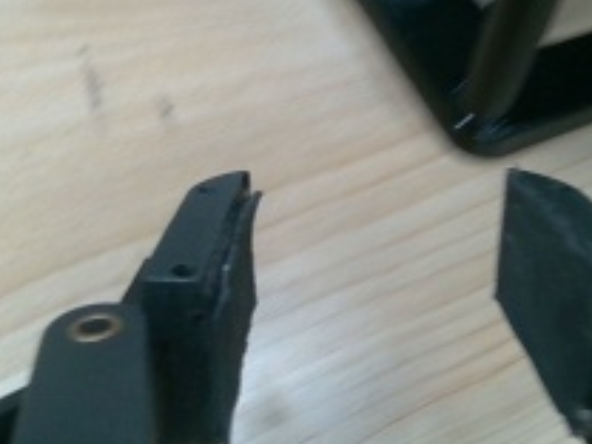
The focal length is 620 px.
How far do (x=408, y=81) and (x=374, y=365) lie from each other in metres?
0.10

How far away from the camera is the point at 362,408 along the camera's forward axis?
6.11 inches

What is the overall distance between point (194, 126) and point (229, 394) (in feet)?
0.42

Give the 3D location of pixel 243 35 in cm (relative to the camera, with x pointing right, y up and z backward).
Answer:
(-1.9, 6.7, -21.8)

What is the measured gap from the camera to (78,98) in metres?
0.20

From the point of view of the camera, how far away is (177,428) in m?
0.08

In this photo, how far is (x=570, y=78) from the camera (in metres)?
0.19

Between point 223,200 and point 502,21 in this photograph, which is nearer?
point 223,200

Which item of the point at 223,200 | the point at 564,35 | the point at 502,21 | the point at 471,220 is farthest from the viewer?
the point at 564,35

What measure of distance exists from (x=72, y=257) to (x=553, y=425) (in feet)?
0.44

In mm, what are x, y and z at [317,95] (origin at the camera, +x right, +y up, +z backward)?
(7, 42, -205)

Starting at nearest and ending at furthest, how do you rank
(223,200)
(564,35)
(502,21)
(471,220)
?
(223,200), (502,21), (471,220), (564,35)

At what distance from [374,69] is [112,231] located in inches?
4.02

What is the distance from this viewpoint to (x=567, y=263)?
80 millimetres

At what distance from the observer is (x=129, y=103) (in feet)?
0.66

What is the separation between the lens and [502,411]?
0.509 ft

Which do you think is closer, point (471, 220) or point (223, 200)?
point (223, 200)

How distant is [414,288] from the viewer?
6.74 inches

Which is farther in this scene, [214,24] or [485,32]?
[214,24]

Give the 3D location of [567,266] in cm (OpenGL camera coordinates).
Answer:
(3.5, -0.6, -8.0)

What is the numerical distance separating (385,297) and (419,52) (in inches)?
3.25

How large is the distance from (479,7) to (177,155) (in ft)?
0.38

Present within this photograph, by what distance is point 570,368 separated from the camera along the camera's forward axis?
80mm
